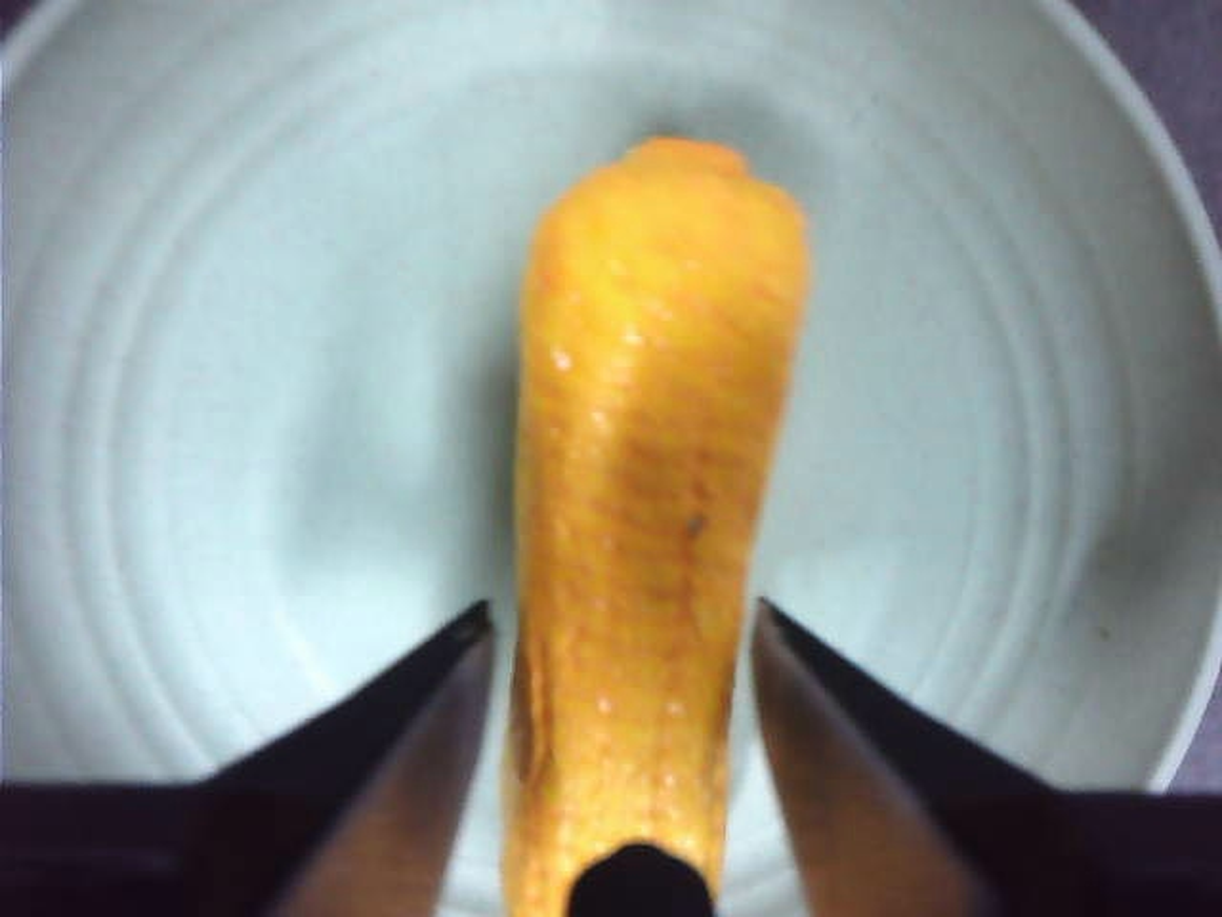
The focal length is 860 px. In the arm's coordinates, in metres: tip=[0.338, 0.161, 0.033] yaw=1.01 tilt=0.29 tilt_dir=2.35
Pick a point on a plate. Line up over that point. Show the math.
Plate: at (273, 205)
Where the gripper would land: (625, 622)
Error right in the picture: about -0.054 m
Error up in the picture: about 0.064 m
Picture right, in the arm's axes = (cos(yaw), sin(yaw)) = (cos(1.01), sin(1.01)) = (0.532, 0.847)
Picture up, in the arm's axes = (-sin(yaw), cos(yaw)) = (-0.847, 0.532)
Move = error right * picture right + error up * picture up = -0.054 * (0.532, 0.847) + 0.064 * (-0.847, 0.532) = (-0.083, -0.012) m
Goal = tip + move = (0.338, 0.161) + (-0.083, -0.012) = (0.255, 0.149) m
Length of the move = sqrt((-0.083)^2 + (-0.012)^2) = 0.084 m
Already lined up (within 0.02 m)? 0.084 >= 0.02, so no
